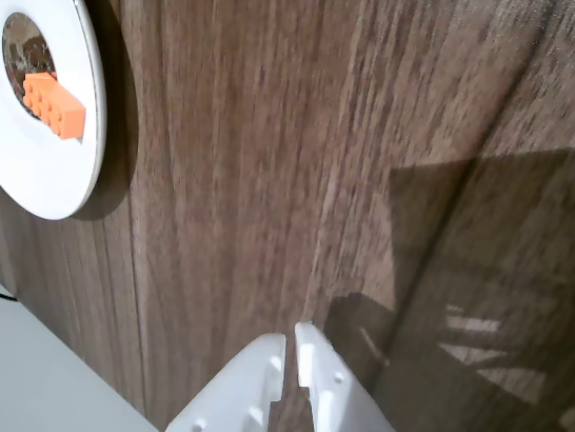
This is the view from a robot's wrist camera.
Measured across, the brick comes to 2.0cm.
Taking depth into account, the plate seen at (43,173) and the brick seen at (54,106) are 6.2cm apart.
Measured along its longest side, the brick is about 4.1cm.
When the brick and the plate are compared by distance to the camera, the closer is the brick.
